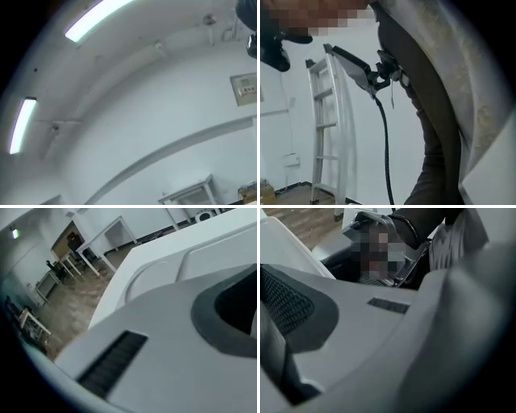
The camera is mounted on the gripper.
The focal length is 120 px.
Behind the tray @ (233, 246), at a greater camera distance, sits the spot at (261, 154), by 1.78 m.
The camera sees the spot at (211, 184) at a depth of 2.09 m.
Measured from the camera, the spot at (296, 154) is 2.09 m away.
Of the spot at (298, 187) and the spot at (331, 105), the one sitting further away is the spot at (298, 187).
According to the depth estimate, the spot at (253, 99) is 1.64 m from the camera.
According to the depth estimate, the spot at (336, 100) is 0.80 m from the camera.
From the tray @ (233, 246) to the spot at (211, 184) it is 2.04 m.
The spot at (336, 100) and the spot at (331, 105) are 0.37 m apart.
